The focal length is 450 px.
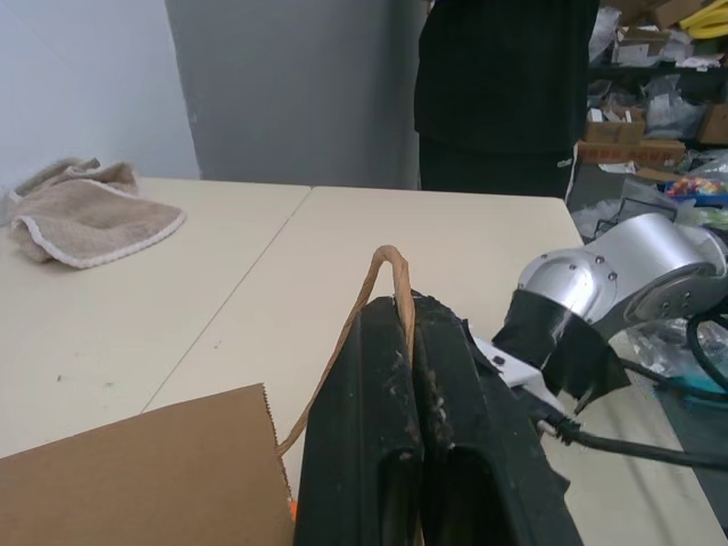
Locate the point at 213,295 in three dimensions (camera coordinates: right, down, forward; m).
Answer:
(-0.151, 0.020, 0.451)

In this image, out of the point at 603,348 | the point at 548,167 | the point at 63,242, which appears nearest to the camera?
the point at 603,348

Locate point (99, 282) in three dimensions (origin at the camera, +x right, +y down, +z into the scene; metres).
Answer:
(-0.283, 0.008, 0.478)

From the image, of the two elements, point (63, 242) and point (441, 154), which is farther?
point (441, 154)

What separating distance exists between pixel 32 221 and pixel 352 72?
0.645 meters

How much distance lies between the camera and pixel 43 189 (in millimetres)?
568

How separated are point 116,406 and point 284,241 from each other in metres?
0.268

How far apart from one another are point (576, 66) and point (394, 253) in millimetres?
931

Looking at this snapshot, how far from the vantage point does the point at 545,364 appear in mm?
234

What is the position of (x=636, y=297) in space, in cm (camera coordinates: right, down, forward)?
(15.2, 1.2, 24.9)

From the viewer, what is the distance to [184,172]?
0.932 metres

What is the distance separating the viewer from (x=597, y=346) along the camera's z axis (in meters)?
0.247

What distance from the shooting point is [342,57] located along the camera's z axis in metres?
0.893

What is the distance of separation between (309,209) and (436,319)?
557 mm

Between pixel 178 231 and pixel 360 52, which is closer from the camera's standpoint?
pixel 178 231

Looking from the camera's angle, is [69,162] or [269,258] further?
[69,162]

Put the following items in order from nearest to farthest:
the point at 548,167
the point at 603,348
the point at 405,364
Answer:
the point at 405,364 < the point at 603,348 < the point at 548,167

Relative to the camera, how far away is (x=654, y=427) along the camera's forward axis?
293 millimetres

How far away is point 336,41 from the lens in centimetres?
87.8

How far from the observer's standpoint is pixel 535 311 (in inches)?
9.96

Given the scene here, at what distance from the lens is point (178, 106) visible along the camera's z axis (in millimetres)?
883

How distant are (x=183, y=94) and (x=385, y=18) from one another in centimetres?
43.5

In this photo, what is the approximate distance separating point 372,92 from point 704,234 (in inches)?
31.51
